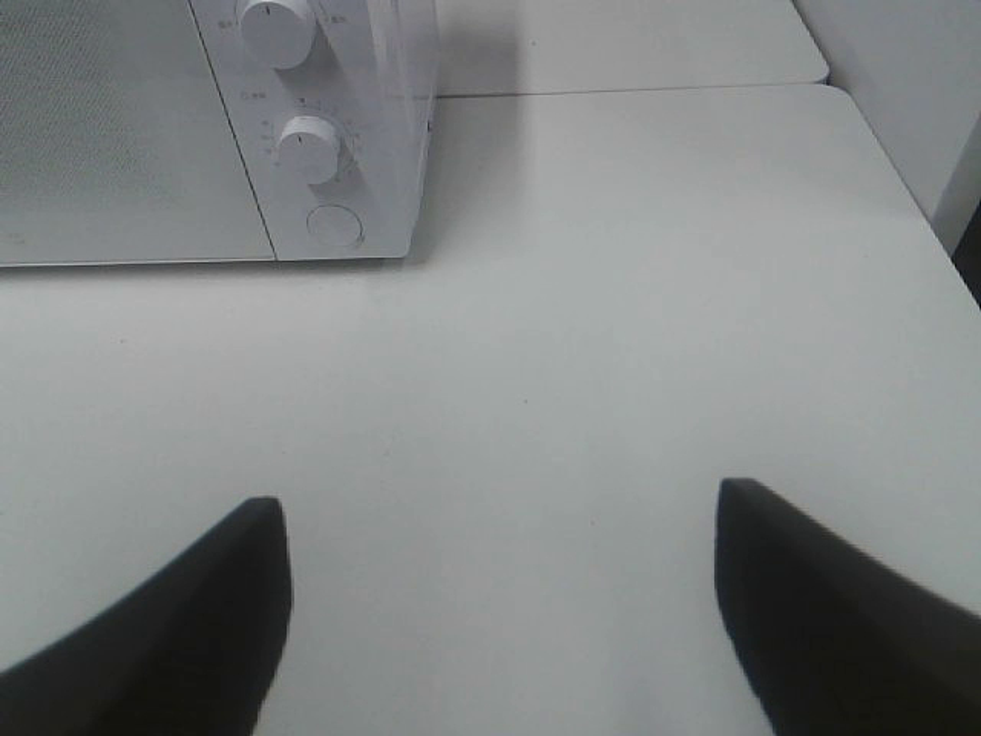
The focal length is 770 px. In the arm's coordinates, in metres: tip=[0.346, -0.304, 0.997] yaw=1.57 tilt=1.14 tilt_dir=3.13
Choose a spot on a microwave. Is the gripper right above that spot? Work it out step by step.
Microwave: pixel (186, 124)
Spot straight below the gripper: below the image
Error right in the image ≈ -0.166 m
Error up in the image ≈ 0.340 m
Image right, in the arm's axes = (cos(yaw), sin(yaw)) = (cos(1.57), sin(1.57)) = (0.001, 1.000)
Image up, in the arm's axes = (-sin(yaw), cos(yaw)) = (-1.000, 0.001)
Move = error right · image right + error up · image up = -0.166 · (0.001, 1.000) + 0.340 · (-1.000, 0.001) = (-0.340, -0.166) m
Target = tip + move = (0.346, -0.304) + (-0.340, -0.166) = (0.006, -0.470) m
Length of the move = √((-0.340)² + (-0.166)²) = 0.378 m
Lined up (within 0.02 m)? 0.378 ≥ 0.02, so no
